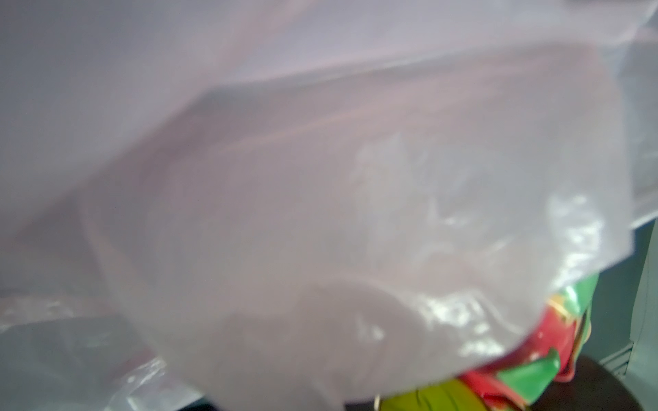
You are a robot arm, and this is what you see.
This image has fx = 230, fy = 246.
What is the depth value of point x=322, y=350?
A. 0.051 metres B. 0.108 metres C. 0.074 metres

C.

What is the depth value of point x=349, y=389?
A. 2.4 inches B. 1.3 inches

A.

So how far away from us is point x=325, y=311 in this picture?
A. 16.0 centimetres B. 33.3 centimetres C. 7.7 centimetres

A.

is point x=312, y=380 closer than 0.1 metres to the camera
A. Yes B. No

A.

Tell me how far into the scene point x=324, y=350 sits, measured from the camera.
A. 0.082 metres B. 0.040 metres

A.

